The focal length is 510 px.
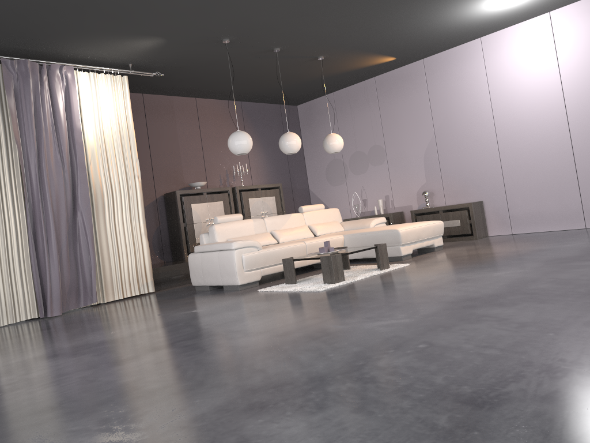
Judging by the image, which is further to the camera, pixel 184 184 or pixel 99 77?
pixel 184 184

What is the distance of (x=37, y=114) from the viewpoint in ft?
18.8

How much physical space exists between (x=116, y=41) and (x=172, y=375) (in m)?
4.55

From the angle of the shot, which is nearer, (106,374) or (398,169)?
(106,374)

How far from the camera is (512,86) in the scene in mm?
7430

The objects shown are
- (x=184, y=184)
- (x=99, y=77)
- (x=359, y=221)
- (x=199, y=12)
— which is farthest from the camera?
(x=184, y=184)

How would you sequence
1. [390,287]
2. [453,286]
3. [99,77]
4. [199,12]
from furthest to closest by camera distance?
[99,77]
[199,12]
[390,287]
[453,286]

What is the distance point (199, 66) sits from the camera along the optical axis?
718cm

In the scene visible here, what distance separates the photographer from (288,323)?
3.38 m

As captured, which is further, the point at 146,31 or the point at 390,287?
the point at 146,31

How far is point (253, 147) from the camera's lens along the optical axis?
9.59 meters

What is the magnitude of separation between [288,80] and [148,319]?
5.28m

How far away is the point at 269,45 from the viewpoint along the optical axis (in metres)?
6.77

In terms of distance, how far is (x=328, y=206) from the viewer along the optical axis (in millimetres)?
10141

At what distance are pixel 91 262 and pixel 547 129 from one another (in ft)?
20.5

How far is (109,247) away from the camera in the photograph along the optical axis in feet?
20.5

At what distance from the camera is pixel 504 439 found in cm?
139

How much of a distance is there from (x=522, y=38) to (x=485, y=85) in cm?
81

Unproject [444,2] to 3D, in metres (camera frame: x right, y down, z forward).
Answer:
(1.80, -2.33, 6.14)

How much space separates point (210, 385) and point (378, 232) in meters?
4.32

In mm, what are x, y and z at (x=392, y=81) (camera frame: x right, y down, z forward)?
(1699, -1992, 8880)

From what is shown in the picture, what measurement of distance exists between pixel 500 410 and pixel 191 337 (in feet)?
7.39

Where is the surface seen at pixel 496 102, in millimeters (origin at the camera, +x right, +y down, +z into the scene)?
(3013, -1390, 7613)
